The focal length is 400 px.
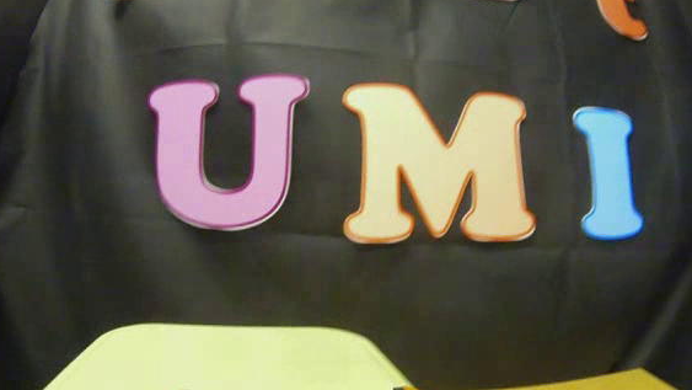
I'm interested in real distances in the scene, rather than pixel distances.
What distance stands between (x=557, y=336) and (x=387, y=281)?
0.381 meters

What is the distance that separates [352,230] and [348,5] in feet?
1.580

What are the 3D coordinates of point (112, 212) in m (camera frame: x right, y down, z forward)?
(-0.434, 0.031, 0.640)

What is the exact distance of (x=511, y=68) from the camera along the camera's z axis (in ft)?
2.242

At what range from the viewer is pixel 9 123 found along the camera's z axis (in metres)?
0.579

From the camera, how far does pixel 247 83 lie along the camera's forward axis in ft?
2.127

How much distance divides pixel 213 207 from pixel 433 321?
1.477 feet

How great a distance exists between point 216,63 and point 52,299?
624 mm

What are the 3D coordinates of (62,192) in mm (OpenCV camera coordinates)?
(-558, -16, 632)

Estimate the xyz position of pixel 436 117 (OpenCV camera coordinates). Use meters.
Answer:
(0.162, -0.155, 0.669)

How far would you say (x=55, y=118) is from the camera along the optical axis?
2.070 feet

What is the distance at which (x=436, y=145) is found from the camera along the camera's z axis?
2.163 ft

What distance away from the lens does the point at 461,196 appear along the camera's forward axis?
2.160ft

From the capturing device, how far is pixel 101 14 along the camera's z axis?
0.644 m

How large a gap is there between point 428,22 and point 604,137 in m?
0.430

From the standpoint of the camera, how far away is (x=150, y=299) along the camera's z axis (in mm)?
647

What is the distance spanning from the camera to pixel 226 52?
2.151 feet

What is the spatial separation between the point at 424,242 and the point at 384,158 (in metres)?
0.176
